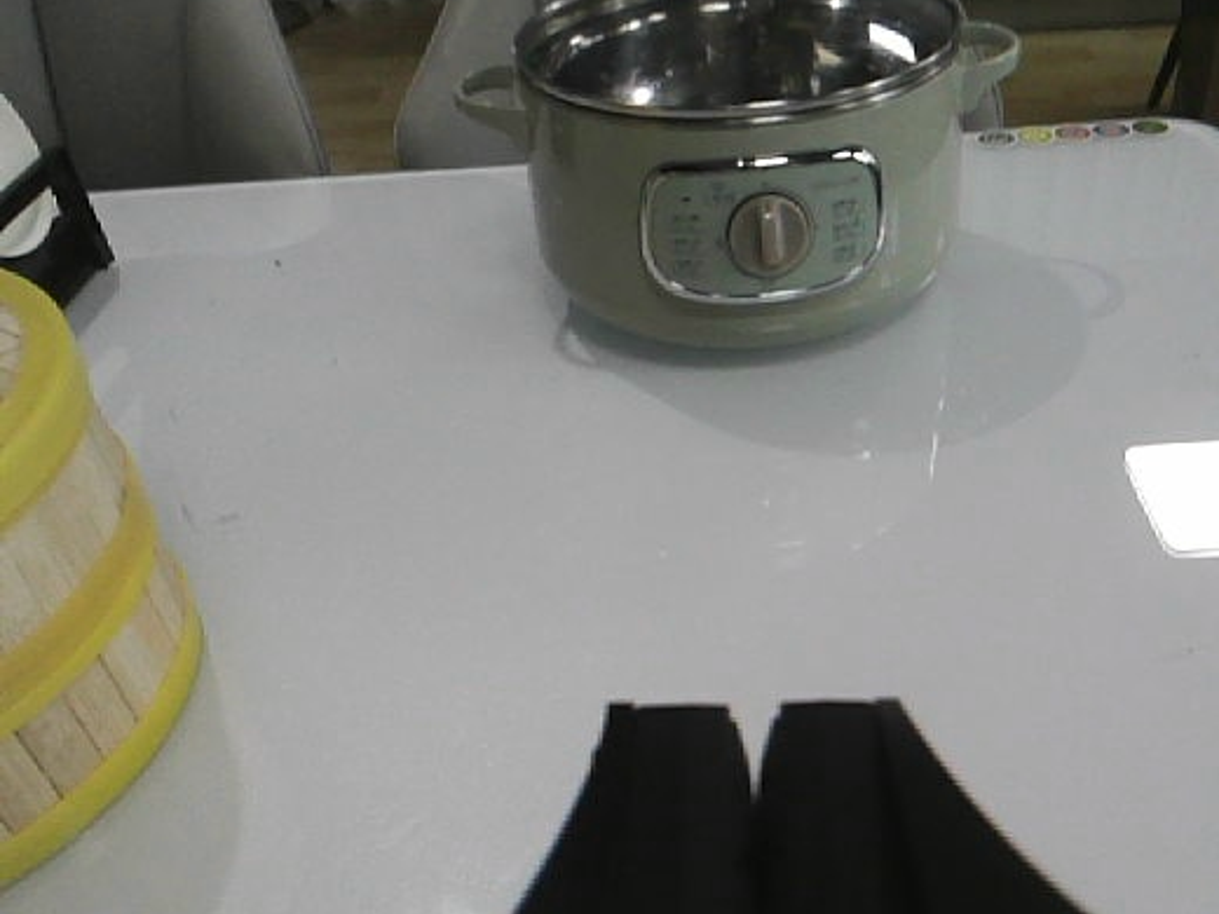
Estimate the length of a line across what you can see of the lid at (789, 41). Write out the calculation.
Physical size ≈ 23.3 cm
Endpoints: (516, 63), (958, 29)
Size in the image = √((958 − 516)² + (63 − 29)²) = 443 px
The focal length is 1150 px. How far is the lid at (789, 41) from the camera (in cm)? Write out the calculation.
Depth = focal length × physical size / size in the image = 1150 × 23.3 / 443 = 60.5 cm
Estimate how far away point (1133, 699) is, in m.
0.436
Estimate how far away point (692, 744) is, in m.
0.105
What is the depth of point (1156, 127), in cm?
85.8
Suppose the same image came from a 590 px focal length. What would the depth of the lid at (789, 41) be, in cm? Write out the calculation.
Depth = focal length × physical size / size in the image = 590 × 23.3 / 443 = 31.0 cm
